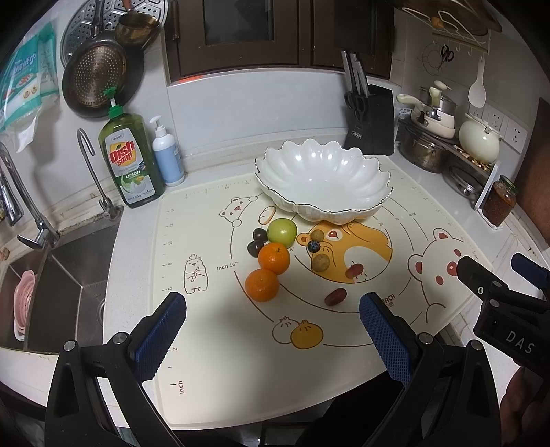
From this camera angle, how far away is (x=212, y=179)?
50.8cm

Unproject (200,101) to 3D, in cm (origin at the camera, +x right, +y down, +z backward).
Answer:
(-17.8, -32.9, -43.1)

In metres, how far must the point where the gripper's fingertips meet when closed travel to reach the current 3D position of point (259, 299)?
0.15

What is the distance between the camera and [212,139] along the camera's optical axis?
516 mm

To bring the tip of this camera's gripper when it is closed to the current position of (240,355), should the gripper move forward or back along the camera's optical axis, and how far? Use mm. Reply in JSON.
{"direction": "forward", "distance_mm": 104}

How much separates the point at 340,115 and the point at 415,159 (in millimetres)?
298

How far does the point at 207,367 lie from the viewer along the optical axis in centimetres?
22.1

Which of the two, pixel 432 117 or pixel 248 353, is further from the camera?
pixel 432 117

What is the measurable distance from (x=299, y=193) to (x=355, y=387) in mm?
374

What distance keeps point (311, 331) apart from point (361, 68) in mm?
568

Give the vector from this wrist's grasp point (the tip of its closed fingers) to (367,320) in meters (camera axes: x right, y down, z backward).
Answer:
(0.050, 0.011, 0.034)

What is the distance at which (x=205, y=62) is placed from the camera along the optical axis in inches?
15.93

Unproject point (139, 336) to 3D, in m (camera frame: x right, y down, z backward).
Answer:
(-0.054, 0.042, -0.066)

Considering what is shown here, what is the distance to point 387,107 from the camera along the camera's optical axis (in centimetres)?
46.4

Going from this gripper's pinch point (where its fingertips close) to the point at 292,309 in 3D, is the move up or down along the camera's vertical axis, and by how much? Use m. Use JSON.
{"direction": "down", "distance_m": 0.069}

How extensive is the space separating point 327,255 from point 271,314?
0.395 ft

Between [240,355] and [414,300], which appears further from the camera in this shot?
[414,300]

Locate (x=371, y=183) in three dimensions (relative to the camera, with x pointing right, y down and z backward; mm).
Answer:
(223, -112, -431)

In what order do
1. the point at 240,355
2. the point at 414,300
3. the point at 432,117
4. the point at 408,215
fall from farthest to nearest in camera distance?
1. the point at 432,117
2. the point at 408,215
3. the point at 414,300
4. the point at 240,355

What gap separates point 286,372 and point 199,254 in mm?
232

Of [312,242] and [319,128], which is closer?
[312,242]

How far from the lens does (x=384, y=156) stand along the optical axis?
587 mm

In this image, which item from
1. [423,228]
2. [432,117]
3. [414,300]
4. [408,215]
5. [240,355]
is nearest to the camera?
[240,355]

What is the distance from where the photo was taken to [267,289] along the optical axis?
10.49 inches

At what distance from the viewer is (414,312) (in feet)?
0.83

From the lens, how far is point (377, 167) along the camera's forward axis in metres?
0.42

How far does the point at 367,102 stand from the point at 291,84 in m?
0.21
